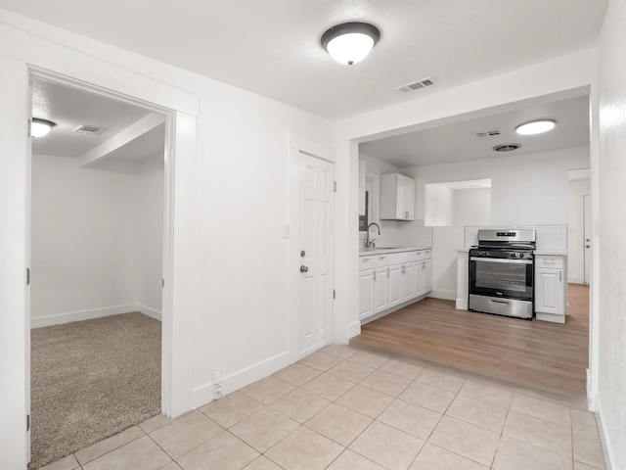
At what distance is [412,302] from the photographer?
18.0ft

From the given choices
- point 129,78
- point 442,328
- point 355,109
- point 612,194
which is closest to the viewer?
point 612,194

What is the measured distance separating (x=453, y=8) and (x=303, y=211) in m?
1.96

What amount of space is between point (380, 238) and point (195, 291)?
3911mm

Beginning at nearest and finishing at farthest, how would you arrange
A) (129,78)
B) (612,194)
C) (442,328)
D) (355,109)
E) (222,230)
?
(612,194)
(129,78)
(222,230)
(355,109)
(442,328)

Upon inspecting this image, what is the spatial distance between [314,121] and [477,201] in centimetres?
623

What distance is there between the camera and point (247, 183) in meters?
2.70

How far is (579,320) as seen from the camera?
14.7ft

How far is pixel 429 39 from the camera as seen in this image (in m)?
2.00

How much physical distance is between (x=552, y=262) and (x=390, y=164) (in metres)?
2.87

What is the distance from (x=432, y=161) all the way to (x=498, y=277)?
215 centimetres

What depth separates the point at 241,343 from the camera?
2.64 metres

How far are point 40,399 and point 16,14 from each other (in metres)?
2.51

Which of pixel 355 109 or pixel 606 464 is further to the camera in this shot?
pixel 355 109

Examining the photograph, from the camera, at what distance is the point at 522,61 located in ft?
7.48

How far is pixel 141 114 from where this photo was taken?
3.14 m

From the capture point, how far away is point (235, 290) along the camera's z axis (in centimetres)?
260

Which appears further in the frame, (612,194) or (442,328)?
(442,328)

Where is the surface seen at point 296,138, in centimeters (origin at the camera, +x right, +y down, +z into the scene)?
(-15, -91, 311)

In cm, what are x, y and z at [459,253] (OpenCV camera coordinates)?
(231, 29, 517)

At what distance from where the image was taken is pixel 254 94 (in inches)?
109

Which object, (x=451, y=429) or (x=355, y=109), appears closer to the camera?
(x=451, y=429)

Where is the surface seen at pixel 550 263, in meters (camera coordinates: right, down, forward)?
(3.24, 0.39, 4.47)
